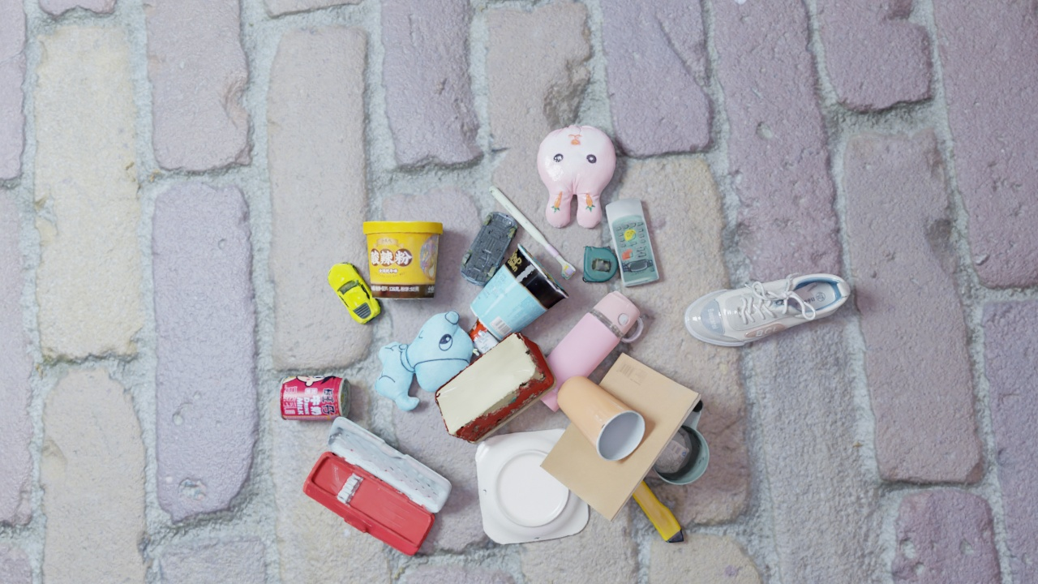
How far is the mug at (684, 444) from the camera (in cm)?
107.9
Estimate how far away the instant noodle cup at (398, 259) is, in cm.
111.5
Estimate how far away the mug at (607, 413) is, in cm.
104.3
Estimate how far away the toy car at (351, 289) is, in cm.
115.0
